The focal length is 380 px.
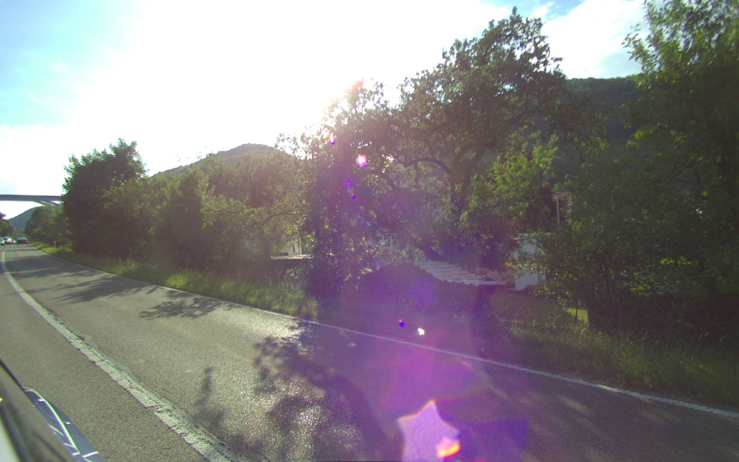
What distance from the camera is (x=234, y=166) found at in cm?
2146

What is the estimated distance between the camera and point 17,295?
10.0 m

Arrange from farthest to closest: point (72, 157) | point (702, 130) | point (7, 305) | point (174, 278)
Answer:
point (72, 157)
point (174, 278)
point (7, 305)
point (702, 130)

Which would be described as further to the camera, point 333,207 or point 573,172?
point 333,207

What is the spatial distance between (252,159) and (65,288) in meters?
12.0

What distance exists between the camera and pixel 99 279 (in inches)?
541

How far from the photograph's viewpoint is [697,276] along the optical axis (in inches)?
171

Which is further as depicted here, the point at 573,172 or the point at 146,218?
the point at 146,218

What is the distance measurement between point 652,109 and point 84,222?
108 ft

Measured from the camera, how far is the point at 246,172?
70.0 feet

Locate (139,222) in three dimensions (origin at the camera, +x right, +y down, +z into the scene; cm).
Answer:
(-1377, -41, 2361)

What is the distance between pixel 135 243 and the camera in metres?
23.0

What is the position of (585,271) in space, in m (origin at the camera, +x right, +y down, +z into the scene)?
(3.80, 0.70, 6.59)

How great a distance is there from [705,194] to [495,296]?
4.25 metres

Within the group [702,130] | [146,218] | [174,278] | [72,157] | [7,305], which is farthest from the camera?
[72,157]

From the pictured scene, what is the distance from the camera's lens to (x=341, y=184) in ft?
29.8

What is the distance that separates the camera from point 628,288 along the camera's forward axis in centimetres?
606

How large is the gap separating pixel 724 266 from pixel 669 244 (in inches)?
29.8

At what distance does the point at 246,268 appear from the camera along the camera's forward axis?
1352cm

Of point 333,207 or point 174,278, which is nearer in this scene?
point 333,207

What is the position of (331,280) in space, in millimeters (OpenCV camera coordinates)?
(-779, 1182, 9304)

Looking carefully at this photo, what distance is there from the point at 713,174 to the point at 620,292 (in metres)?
2.03

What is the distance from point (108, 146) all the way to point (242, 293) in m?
28.3
